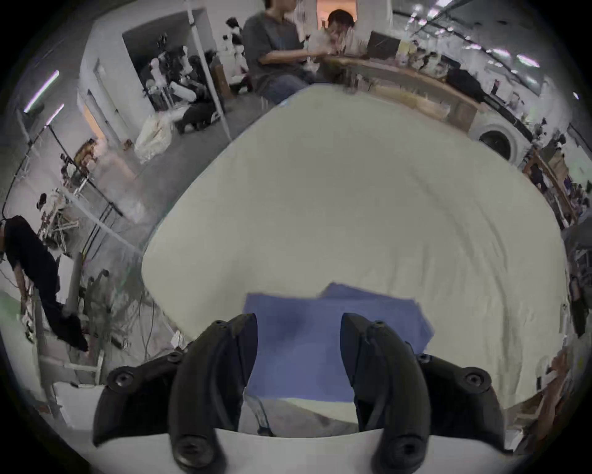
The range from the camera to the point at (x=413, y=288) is 24 centimeters.
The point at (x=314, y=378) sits 18 centimeters from the camera.
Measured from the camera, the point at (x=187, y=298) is 26 centimeters away.
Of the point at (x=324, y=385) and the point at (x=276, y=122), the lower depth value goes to the point at (x=324, y=385).
